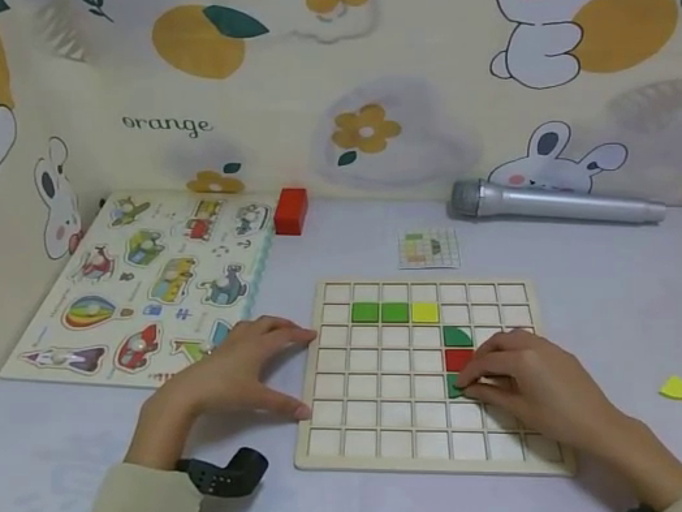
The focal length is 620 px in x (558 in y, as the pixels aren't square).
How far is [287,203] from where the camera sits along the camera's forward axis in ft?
2.370

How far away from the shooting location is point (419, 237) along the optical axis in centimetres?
70.2

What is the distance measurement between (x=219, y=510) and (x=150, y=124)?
0.429 metres

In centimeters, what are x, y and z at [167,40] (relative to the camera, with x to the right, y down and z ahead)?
(-15.9, -21.9, 56.1)

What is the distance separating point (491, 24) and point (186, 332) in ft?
1.399

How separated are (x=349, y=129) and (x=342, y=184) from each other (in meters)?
0.098

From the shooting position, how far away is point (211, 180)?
75.3 cm

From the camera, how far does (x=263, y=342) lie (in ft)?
1.765

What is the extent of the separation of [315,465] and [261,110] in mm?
379

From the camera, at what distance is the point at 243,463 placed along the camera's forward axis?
18.68 inches

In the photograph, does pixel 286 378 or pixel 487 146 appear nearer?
pixel 286 378

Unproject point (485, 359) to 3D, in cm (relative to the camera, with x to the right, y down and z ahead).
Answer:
(11.8, 9.3, 51.1)

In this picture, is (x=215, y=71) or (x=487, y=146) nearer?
(x=215, y=71)

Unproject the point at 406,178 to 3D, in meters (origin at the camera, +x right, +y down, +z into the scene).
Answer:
(0.076, -0.099, 0.716)

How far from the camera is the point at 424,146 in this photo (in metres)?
0.669

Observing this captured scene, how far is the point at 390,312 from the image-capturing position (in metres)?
0.618

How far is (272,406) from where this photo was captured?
1.717ft

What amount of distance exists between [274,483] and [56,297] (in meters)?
0.328

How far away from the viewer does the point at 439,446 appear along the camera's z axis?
0.517 m

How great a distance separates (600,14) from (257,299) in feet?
1.415
